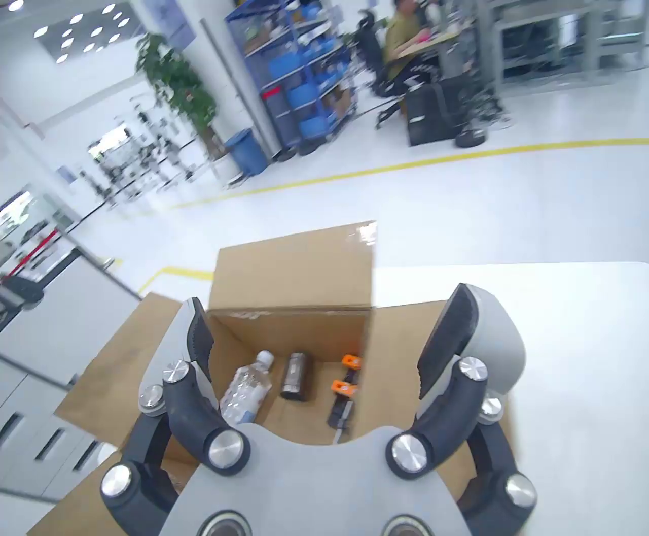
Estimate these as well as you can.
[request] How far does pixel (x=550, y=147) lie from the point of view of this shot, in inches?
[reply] about 60.7 inches
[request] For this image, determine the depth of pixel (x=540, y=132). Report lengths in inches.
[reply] about 66.6 inches
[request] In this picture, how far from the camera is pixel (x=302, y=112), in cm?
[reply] about 332.6 centimeters
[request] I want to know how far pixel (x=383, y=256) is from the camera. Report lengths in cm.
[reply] about 149.9 centimeters
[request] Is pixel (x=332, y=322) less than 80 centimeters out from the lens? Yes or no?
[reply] yes
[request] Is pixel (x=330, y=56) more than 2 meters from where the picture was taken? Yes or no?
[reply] yes
